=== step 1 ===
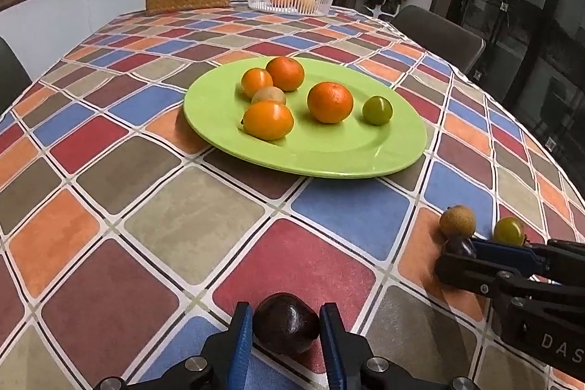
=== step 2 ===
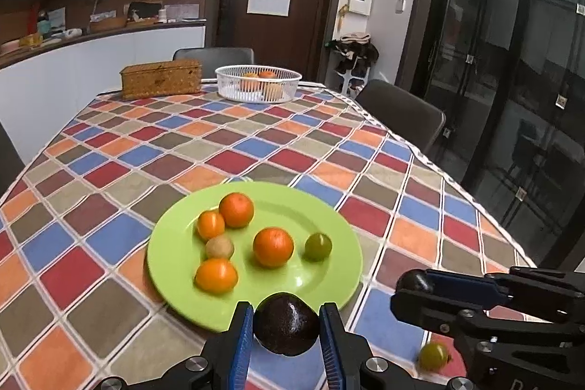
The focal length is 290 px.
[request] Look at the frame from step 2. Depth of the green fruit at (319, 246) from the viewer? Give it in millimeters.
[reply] 293 millimetres.
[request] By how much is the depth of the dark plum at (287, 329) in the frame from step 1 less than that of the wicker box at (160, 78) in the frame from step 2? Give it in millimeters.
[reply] 599 millimetres.
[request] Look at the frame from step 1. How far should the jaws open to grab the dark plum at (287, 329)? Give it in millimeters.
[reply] 30 millimetres.
